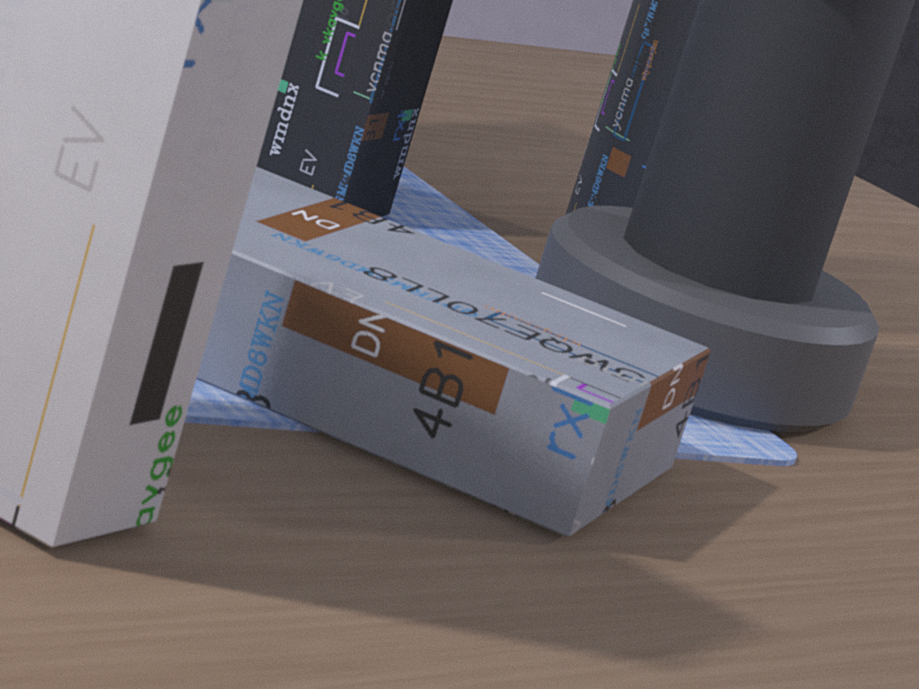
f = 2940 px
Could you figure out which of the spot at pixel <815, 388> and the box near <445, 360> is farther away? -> spot at pixel <815, 388>
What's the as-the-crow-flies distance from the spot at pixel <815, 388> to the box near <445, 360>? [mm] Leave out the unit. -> 176
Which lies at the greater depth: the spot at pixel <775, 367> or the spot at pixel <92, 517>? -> spot at pixel <775, 367>
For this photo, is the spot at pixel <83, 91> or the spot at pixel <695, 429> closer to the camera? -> spot at pixel <83, 91>
